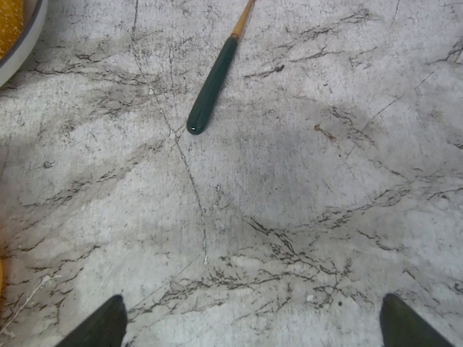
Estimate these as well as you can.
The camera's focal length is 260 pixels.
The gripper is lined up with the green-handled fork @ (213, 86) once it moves 1 inch to the left and 2 inches up.
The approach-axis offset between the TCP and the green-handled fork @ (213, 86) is 6 inches.
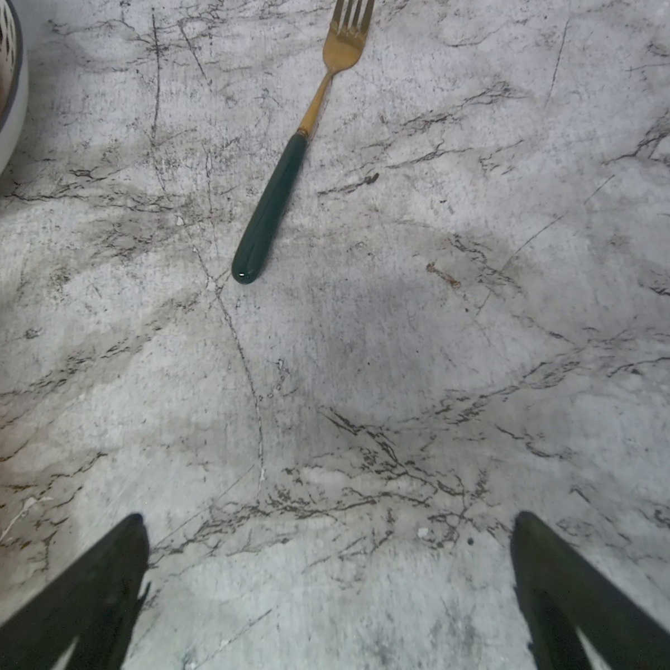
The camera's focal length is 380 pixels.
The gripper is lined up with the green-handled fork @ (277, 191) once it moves 1 inch to the left and 2 inches up.
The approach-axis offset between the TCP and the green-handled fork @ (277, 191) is 6 inches.
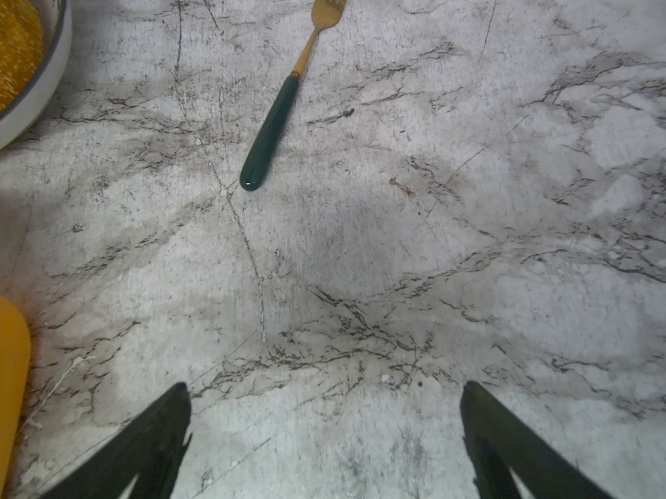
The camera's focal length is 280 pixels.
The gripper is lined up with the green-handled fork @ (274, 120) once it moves 1 inch to the left and 3 inches up.
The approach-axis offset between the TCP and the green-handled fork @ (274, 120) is 6 inches.
